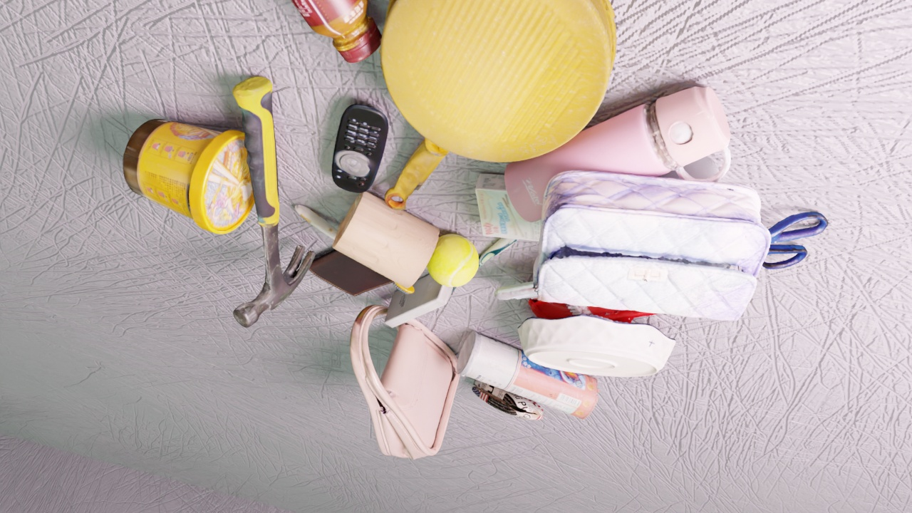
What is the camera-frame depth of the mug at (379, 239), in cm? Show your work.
Edge pixels: (345, 217), (428, 262)
Physical size across the line of sight ≈ 11.8 cm
Size in pixels = √((428 − 345)² + (262 − 217)²) = 94 px
Focal length ≈ 650 px
Depth = focal length × physical size ÷ size in pixels = 650 × 11.8 ÷ 94 = 81.6 cm
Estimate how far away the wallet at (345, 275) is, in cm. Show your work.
Edge pixels: (316, 255), (377, 287)
Physical size across the line of sight ≈ 9.8 cm
Size in pixels = √((377 − 316)² + (287 − 255)²) = 69 px
Depth = focal length × physical size ÷ size in pixels = 650 × 9.8 ÷ 69 = 92.3 cm
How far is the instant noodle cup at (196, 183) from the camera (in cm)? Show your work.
Edge pixels: (124, 176), (250, 177)
Physical size across the line of sight ≈ 14.5 cm
Size in pixels = √((250 − 124)² + (177 − 176)²) = 126 px
Depth = focal length × physical size ÷ size in pixels = 650 × 14.5 ÷ 126 = 74.8 cm
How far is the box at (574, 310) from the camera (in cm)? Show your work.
Edge pixels: (498, 289), (630, 322)
Physical size across the line of sight ≈ 16.7 cm
Size in pixels = √((630 − 498)² + (322 − 289)²) = 136 px
Depth = focal length × physical size ÷ size in pixels = 650 × 16.7 ÷ 136 = 79.8 cm
